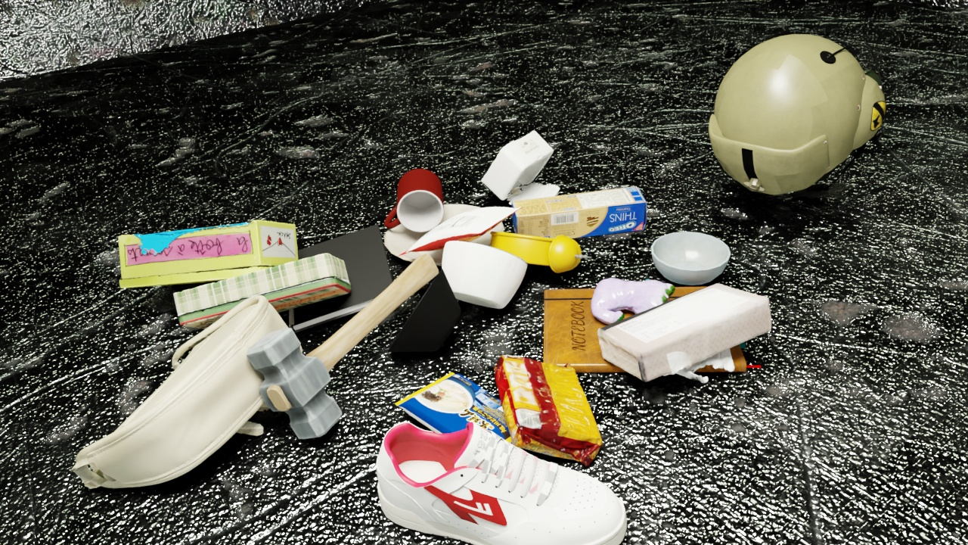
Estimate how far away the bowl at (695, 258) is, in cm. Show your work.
Opposite edges: (651, 254), (730, 254)
Real size ≈ 11.2 cm
Apparent size = 730 − 651 = 79 px
Focal length ≈ 690 px
Distance = focal length × real size ÷ apparent size = 690 × 11.2 ÷ 79 = 97.8 cm
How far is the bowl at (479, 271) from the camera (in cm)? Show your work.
Opposite edges: (441, 264), (521, 283)
Real size ≈ 11.0 cm
Apparent size = √((521 − 441)² + (283 − 264)²) = 82 px
Distance = focal length × real size ÷ apparent size = 690 × 11.0 ÷ 82 = 92.6 cm
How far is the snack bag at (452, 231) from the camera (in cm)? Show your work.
Opposite edges: (401, 254), (510, 207)
Real size ≈ 17.1 cm
Apparent size = √((510 − 401)² + (254 − 207)²) = 119 px
Distance = focal length × real size ÷ apparent size = 690 × 17.1 ÷ 119 = 99.2 cm
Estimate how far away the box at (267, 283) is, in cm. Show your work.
Opposite edges: (177, 315), (347, 270)
Real size ≈ 22.9 cm
Apparent size = √((347 − 177)² + (315 − 270)²) = 176 px
Distance = focal length × real size ÷ apparent size = 690 × 22.9 ÷ 176 = 89.8 cm
